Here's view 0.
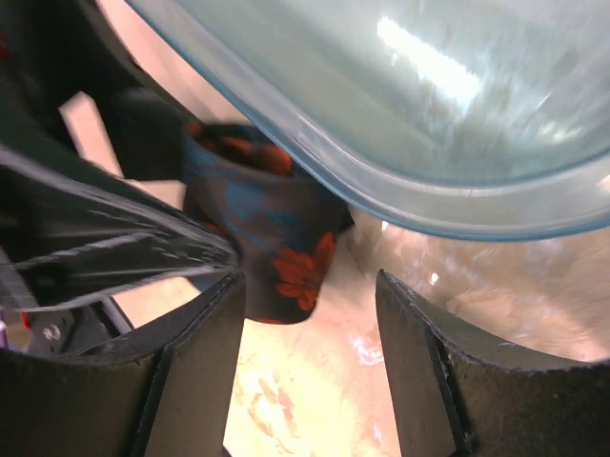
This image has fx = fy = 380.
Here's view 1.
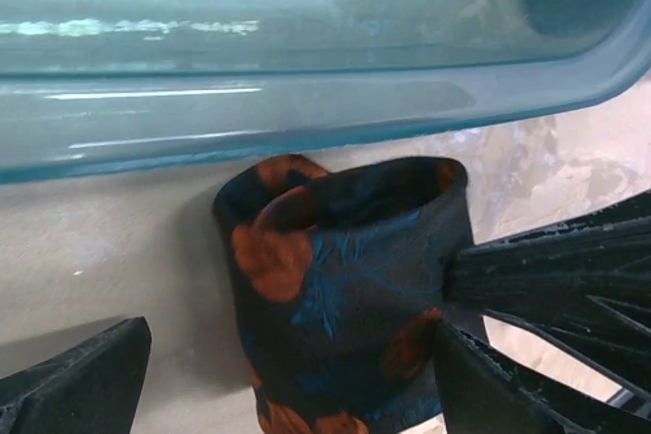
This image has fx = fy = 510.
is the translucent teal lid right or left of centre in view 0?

right

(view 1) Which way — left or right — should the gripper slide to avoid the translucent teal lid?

right

